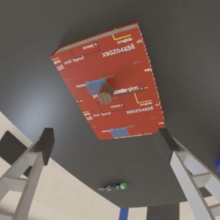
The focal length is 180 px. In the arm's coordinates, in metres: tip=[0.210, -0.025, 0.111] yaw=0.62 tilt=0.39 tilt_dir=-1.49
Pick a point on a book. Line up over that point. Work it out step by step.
Book: pixel (117, 70)
Spot straight below the gripper: (121, 58)
Error right in the image ≈ -0.004 m
Error up in the image ≈ -0.018 m
Image right, in the arm's axes = (cos(yaw), sin(yaw)) = (cos(0.62), sin(0.62)) = (0.814, 0.581)
Image up, in the arm's axes = (-sin(yaw), cos(yaw)) = (-0.581, 0.814)
Move = error right × image right + error up × image up = -0.004 × (0.814, 0.581) + (-0.018) × (-0.581, 0.814) = (0.007, -0.017) m
Goal = tip + move = (0.210, -0.025) + (0.007, -0.017) = (0.217, -0.042) m
Length of the move = √(0.007² + (-0.017)²) = 0.018 m
Already lined up (within 0.02 m)? 0.018 < 0.02, so yes
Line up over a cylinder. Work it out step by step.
Cylinder: pixel (106, 93)
Spot straight below the gripper: (121, 58)
Error right in the image ≈ -0.014 m
Error up in the image ≈ -0.042 m
Image right, in the arm's axes = (cos(yaw), sin(yaw)) = (cos(0.62), sin(0.62)) = (0.814, 0.581)
Image up, in the arm's axes = (-sin(yaw), cos(yaw)) = (-0.581, 0.814)
Move = error right × image right + error up × image up = -0.014 × (0.814, 0.581) + (-0.042) × (-0.581, 0.814) = (0.013, -0.042) m
Goal = tip + move = (0.210, -0.025) + (0.013, -0.042) = (0.223, -0.067) m
Length of the move = √(0.013² + (-0.042)²) = 0.044 m
Already lined up (within 0.02 m)? 0.044 ≥ 0.02, so no
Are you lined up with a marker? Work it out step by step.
Marker: pixel (113, 187)
Spot straight below the gripper: (121, 58)
Error right in the image ≈ 0.025 m, ignoring height (the point only appears left of the landing spot because of the viewpoint)
Error up in the image ≈ -0.421 m
Image right, in the arm's axes = (cos(yaw), sin(yaw)) = (cos(0.62), sin(0.62)) = (0.814, 0.581)
Image up, in the arm's axes = (-sin(yaw), cos(yaw)) = (-0.581, 0.814)
Move = error right × image right + error up × image up = 0.025 × (0.814, 0.581) + (-0.421) × (-0.581, 0.814) = (0.265, -0.328) m
Goal = tip + move = (0.210, -0.025) + (0.265, -0.328) = (0.475, -0.353) m
Length of the move = √(0.265² + (-0.328)²) = 0.422 m
Lined up (within 0.02 m)? 0.422 ≥ 0.02, so no
